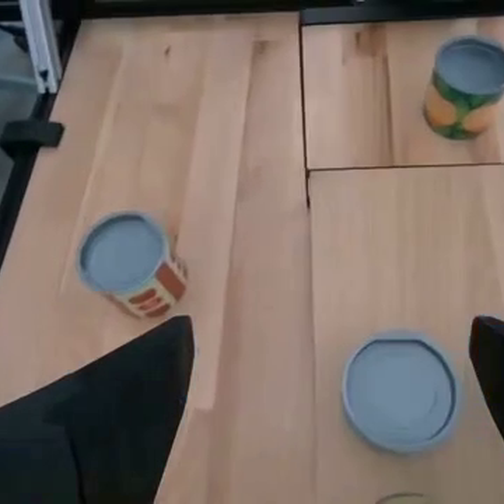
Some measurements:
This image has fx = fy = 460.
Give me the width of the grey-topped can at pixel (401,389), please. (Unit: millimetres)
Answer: 63 mm.
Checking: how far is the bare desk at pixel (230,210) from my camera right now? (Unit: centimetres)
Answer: 39.1 cm.
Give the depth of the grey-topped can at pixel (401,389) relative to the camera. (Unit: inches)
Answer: 10.0 in.
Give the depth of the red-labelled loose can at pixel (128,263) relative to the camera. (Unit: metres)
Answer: 0.314 m.
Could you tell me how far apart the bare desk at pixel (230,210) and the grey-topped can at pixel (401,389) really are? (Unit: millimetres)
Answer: 211 mm.
